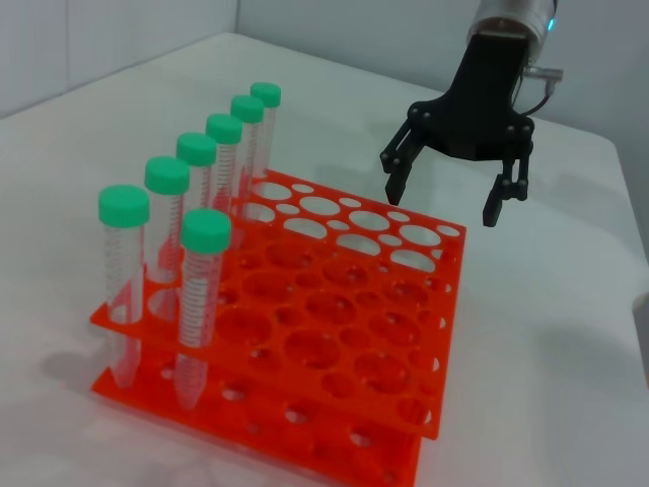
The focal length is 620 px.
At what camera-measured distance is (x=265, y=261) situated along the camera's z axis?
1.176 feet

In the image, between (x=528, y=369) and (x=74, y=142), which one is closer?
(x=528, y=369)

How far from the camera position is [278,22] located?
89.9cm

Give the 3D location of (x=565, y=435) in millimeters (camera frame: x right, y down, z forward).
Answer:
(142, 109, 358)

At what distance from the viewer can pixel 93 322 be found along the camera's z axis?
284mm

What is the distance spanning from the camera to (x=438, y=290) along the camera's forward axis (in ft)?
1.214

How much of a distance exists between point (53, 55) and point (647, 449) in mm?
577

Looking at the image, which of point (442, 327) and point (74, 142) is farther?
point (74, 142)

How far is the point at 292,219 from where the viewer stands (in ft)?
1.391

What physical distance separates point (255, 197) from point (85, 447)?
0.194 metres

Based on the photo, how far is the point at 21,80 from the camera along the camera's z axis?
55.9cm

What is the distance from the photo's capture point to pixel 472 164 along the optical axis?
2.227 ft

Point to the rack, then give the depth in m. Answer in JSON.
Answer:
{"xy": [253, 426], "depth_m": 0.308}

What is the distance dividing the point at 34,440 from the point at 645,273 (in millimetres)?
496

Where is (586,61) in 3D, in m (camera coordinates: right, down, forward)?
(0.355, -0.245, 0.825)

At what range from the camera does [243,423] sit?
30.8cm

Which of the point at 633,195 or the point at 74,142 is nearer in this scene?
the point at 74,142

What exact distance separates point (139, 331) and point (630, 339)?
356mm
